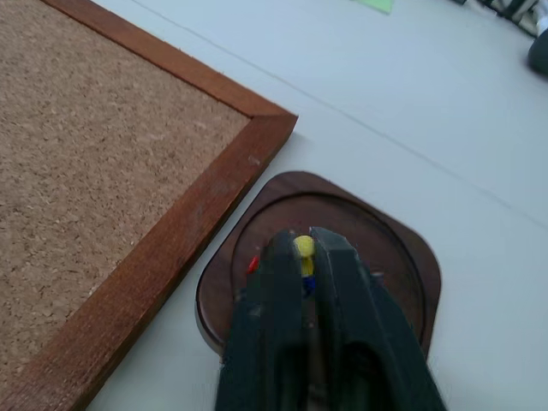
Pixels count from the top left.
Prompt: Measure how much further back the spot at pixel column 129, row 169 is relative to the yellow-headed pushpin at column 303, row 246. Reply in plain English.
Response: Just about 0.045 m.

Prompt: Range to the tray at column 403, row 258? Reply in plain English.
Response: Roughly 0.150 m.

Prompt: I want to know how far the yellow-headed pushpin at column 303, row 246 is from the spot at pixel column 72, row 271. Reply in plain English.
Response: ~0.078 m

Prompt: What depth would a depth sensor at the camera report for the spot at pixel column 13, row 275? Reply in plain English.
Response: About 0.106 m from the camera.

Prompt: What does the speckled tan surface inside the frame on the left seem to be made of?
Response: Cork

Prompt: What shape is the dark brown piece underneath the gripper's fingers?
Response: It is a square with rounded corners and a round recess in the middle.

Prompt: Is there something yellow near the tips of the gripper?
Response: Yes, there is.

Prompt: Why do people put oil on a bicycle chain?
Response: Oil reduces friction and helps keep the chain from rusting.

